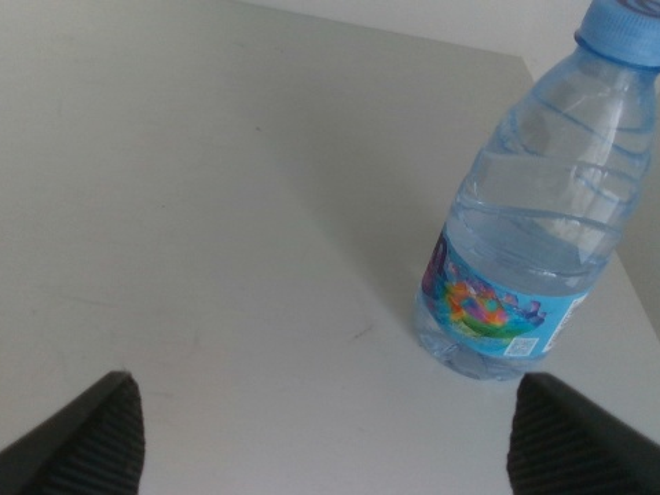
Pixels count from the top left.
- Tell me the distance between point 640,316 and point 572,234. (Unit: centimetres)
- 15.3 cm.
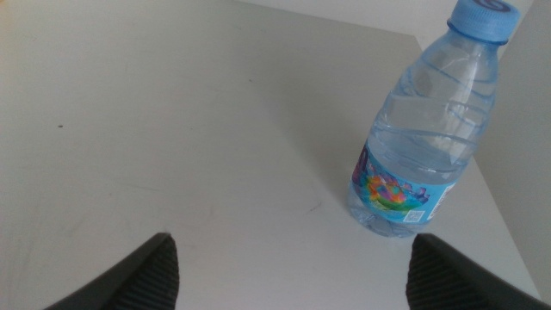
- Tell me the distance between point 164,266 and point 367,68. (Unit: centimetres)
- 43.4 cm.
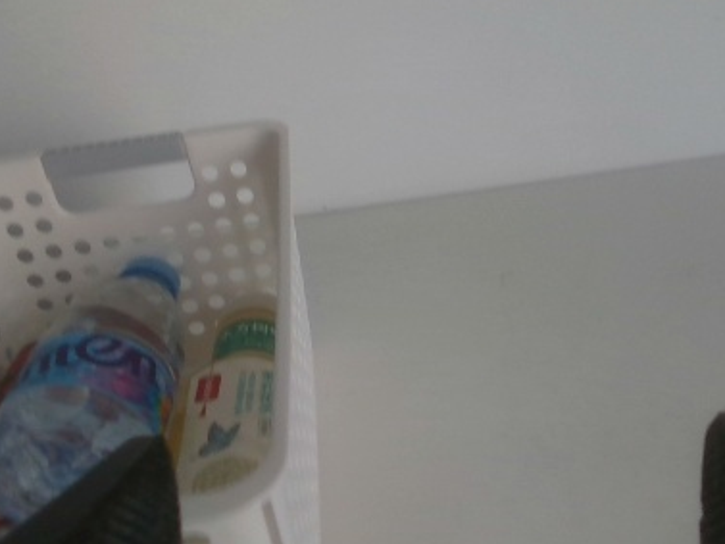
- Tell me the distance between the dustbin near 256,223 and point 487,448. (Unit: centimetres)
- 17.5 cm.
